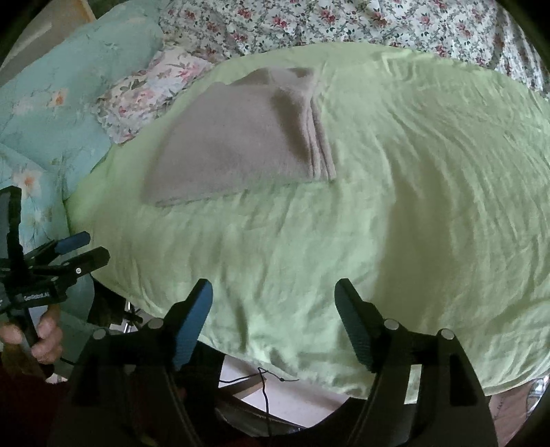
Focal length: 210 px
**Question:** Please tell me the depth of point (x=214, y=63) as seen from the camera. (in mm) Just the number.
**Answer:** 542

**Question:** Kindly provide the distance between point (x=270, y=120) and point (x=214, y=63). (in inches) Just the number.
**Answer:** 22.3

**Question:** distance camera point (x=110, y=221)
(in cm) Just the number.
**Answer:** 25.4

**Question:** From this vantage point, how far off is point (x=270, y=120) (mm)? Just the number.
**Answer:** 235

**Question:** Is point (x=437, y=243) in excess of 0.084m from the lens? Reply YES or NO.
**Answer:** YES.

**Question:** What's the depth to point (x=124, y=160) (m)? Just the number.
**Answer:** 0.386

